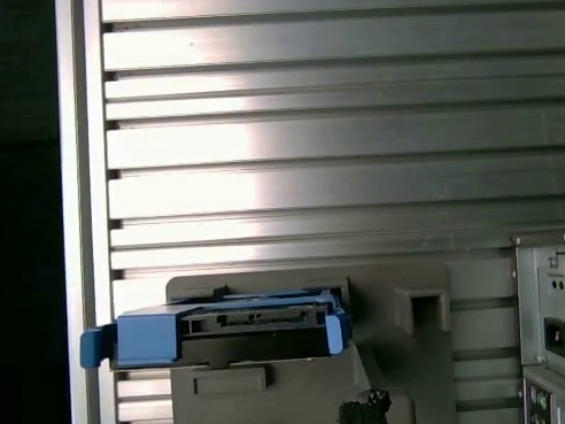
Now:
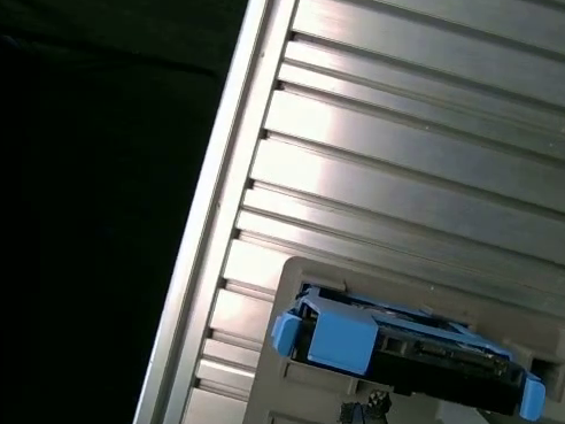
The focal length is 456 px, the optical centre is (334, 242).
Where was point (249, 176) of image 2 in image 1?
[110, 217]
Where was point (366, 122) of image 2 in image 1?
[204, 131]
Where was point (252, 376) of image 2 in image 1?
[170, 403]
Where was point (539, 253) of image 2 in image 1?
[403, 198]
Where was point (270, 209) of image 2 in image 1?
[140, 242]
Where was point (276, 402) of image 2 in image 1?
[199, 420]
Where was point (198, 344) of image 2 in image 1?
[112, 389]
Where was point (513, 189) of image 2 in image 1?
[359, 147]
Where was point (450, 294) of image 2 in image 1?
[333, 264]
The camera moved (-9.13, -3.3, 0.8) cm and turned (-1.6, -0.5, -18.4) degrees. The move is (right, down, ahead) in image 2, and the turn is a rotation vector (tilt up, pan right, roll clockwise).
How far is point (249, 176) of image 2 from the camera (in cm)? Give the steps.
Same point in image 1: (110, 217)
Lens distortion: small
With the camera's turn undone = (110, 217) rotated by (1.6, 0.5, 18.4) degrees = (135, 136)
Disparity in x = 135 - 249 = -114 px
Pixels from centre = 135 - 334 = -199 px
Depth = (focal length * move right - pixels from centre * move ahead) / disparity = (456 * (-9.13) - (-199) * 0.8) / (-114) = (-4163.28 - (-159.2)) / (-114) = -4004.08 / (-114) = 35.1 cm
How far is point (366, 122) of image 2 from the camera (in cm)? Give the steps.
Same point in image 1: (204, 131)
Lens distortion: small
With the camera's turn undone = (204, 131) rotated by (1.6, 0.5, 18.4) degrees = (251, 83)
Disparity in x = 251 - 366 = -115 px
Pixels from centre = 251 - 334 = -83 px
Depth = (focal length * move right - pixels from centre * move ahead) / disparity = (456 * (-9.13) - (-83) * 0.8) / (-115) = (-4163.28 - (-66.4)) / (-115) = -4096.88 / (-115) = 35.6 cm
